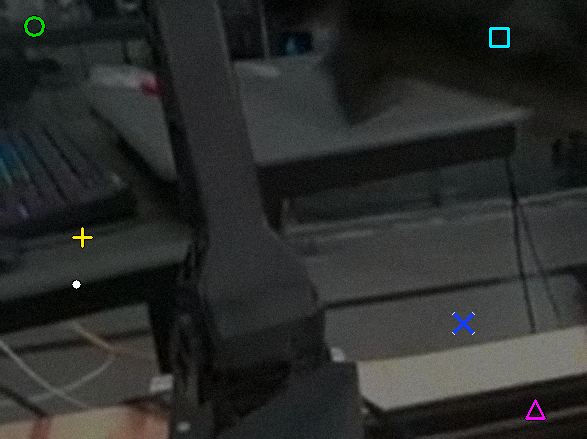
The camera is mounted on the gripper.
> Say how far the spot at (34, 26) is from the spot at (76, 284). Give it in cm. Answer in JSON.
{"value_cm": 295.8}
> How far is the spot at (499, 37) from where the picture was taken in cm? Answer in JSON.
{"value_cm": 25.1}
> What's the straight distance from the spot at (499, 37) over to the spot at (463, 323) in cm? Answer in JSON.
{"value_cm": 242.7}
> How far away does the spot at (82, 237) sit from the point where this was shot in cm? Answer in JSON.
{"value_cm": 99.0}
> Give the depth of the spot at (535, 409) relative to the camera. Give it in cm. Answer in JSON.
{"value_cm": 63.8}
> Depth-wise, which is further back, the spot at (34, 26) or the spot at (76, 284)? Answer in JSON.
{"value": "spot at (34, 26)"}
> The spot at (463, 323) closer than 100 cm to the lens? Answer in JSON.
{"value": false}
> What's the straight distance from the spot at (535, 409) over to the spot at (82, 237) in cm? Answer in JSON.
{"value_cm": 53.3}
